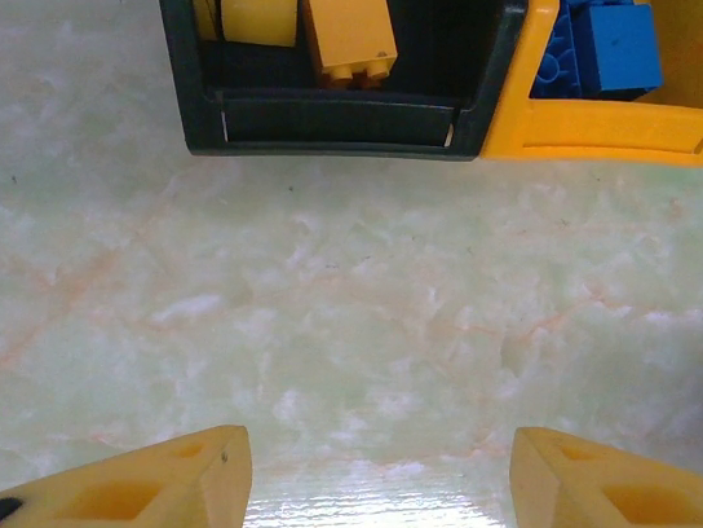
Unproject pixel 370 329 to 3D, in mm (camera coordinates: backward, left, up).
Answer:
(-237, -9, -30)

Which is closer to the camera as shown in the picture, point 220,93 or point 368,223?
point 220,93

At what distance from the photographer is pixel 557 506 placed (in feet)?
0.231

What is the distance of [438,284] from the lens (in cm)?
24.2

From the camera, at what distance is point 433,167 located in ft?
0.800

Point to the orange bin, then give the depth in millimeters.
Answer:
(608, 152), 221 millimeters

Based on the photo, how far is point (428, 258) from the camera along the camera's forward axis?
24.2cm

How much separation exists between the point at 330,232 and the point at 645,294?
0.550ft

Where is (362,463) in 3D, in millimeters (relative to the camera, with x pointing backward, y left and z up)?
(-234, -5, -92)

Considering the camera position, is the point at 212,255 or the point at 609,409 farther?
the point at 609,409

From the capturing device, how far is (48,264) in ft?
0.720

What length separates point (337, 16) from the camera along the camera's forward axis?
0.205m

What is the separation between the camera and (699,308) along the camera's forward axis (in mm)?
261

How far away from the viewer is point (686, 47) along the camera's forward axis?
0.779ft

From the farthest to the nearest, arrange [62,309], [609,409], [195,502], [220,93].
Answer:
[609,409] > [62,309] > [220,93] > [195,502]

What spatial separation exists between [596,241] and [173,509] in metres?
0.245

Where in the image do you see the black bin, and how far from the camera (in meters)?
(335, 126), 0.201 meters

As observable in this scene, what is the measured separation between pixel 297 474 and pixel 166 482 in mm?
173

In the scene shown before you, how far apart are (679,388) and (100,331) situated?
28.5 centimetres
